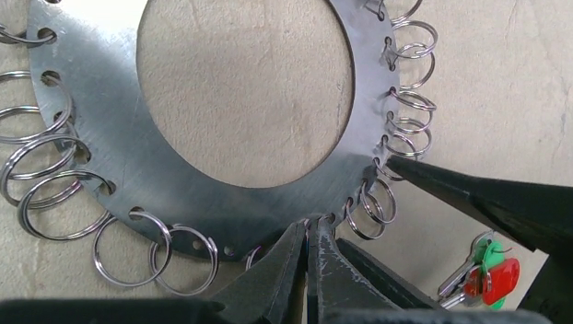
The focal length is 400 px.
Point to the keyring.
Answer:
(76, 140)

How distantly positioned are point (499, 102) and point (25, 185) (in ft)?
0.764

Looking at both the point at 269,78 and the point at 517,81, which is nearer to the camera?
the point at 269,78

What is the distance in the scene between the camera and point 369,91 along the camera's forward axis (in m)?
0.176

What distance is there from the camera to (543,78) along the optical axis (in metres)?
0.250

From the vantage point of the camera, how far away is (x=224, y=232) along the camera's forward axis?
144 millimetres

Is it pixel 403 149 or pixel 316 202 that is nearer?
pixel 316 202

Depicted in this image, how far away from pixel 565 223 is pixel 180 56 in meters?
0.130

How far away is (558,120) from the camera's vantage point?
0.264 meters

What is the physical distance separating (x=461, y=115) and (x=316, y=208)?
10.5cm

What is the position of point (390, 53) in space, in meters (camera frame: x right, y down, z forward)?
(0.049, -0.051, 0.181)

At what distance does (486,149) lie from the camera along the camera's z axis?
0.222 metres

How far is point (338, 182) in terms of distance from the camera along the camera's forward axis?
16.9cm

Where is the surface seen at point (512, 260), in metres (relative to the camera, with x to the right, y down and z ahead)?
(0.142, 0.062, 0.234)

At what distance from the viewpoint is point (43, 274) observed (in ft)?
0.397

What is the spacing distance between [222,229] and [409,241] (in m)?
0.099

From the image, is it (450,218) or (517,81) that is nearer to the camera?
(450,218)

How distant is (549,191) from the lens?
4.41 inches

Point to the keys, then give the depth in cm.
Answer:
[491, 276], 22.0 cm
